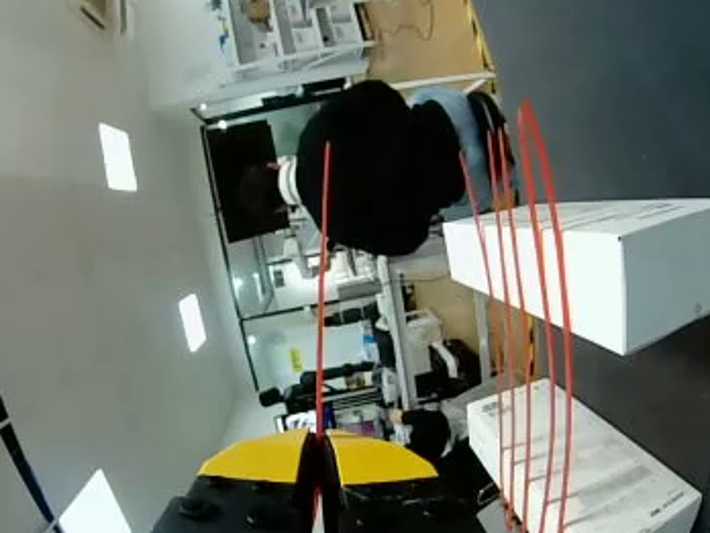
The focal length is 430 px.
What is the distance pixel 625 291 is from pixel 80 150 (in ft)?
11.252

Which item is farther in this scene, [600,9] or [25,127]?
[25,127]

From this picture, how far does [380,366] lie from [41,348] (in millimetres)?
1880

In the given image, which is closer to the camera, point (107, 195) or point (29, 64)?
point (29, 64)

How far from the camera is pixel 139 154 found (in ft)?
12.653

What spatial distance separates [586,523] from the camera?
24.3 centimetres

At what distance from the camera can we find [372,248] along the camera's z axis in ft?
4.941

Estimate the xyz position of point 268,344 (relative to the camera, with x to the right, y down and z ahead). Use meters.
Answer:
(-1.252, 1.138, 6.123)

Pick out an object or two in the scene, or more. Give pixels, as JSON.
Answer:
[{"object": "tape", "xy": [323, 278]}]

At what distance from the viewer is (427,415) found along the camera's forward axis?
2027 mm

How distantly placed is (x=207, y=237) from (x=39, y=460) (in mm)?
4420

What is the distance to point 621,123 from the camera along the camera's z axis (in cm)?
27.4

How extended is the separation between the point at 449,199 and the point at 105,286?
261.3cm

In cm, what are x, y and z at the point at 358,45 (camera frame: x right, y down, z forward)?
(6.4, -225.6, 401.7)

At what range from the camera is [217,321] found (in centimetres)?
571.8

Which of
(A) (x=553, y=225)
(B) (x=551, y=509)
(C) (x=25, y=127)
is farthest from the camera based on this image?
(C) (x=25, y=127)

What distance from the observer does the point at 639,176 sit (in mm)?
270

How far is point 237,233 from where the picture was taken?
7.181 ft
